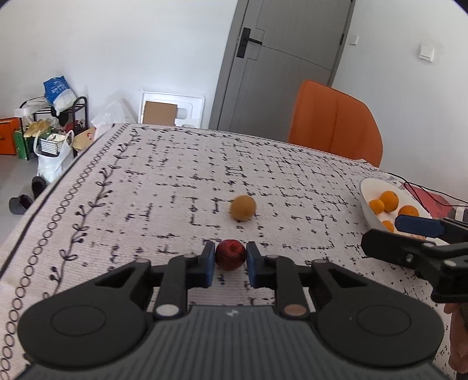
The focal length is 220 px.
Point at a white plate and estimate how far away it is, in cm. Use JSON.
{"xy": [369, 209], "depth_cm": 24.0}
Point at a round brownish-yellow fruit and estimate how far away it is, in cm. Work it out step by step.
Position in the image: (243, 207)
Endpoints: (240, 221), (245, 194)
Apparent span = sqrt((245 - 240)**2 + (221 - 194)**2) = 27 px
Actual span ~ 2.7 cm
Distance from the camera = focal length * actual span / apparent span = 220 * 2.7 / 27 = 22.0 cm
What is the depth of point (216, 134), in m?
0.401
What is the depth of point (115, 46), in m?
1.119
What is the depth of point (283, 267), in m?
0.091
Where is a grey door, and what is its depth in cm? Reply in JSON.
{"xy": [281, 58], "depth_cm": 134.1}
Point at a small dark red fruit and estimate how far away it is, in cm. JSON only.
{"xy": [230, 255], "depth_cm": 13.7}
